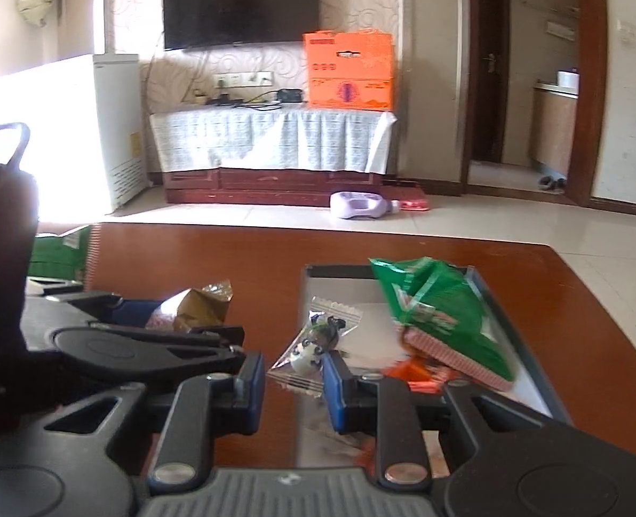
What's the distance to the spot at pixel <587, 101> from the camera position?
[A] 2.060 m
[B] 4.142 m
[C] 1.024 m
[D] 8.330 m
A
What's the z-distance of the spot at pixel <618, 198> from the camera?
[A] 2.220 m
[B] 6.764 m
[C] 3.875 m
A
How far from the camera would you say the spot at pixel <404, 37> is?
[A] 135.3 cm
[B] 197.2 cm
B
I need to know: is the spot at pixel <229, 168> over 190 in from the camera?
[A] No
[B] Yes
A
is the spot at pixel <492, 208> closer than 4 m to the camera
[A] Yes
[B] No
A
